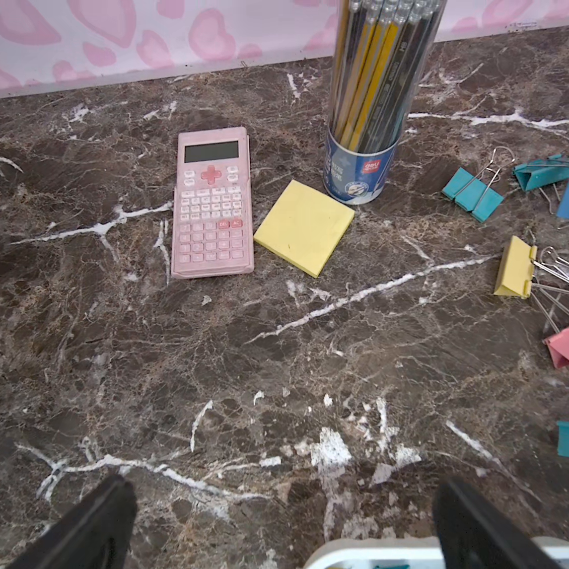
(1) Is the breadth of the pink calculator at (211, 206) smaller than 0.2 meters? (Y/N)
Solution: Y
